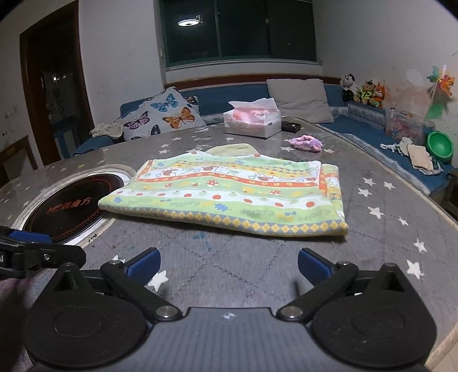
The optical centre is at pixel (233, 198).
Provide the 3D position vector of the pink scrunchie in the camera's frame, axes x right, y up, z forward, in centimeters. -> (15.3, 10.9, 39.0)
